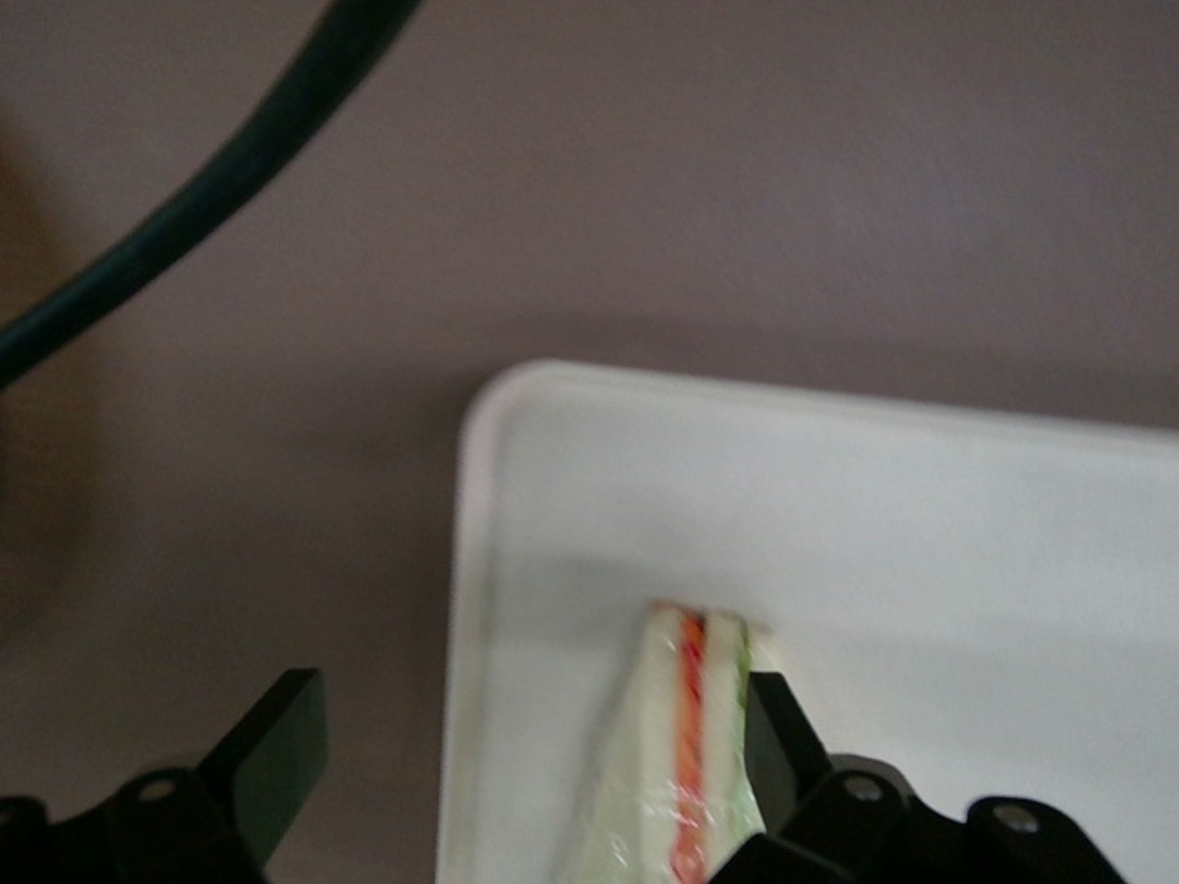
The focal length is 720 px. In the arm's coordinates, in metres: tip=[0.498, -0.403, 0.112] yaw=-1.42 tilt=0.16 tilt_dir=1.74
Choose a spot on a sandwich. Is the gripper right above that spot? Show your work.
Sandwich: at (686, 756)
Going straight down, the gripper lands at: (606, 543)
Gap right in the image ≈ 0.030 m
Gap up in the image ≈ -0.081 m
Image right, in the arm's axes = (cos(yaw), sin(yaw)) = (cos(-1.42), sin(-1.42)) = (0.150, -0.989)
Image up, in the arm's axes = (-sin(yaw), cos(yaw)) = (0.989, 0.150)
Move = gap right · image right + gap up · image up = 0.030 · (0.150, -0.989) + (-0.081) · (0.989, 0.150) = (-0.076, -0.042) m
Goal = tip + move = (0.498, -0.403) + (-0.076, -0.042) = (0.422, -0.445) m
Distance to move = √((-0.076)² + (-0.042)²) = 0.087 m
Lined up (within 0.02 m)? 0.087 ≥ 0.02, so no
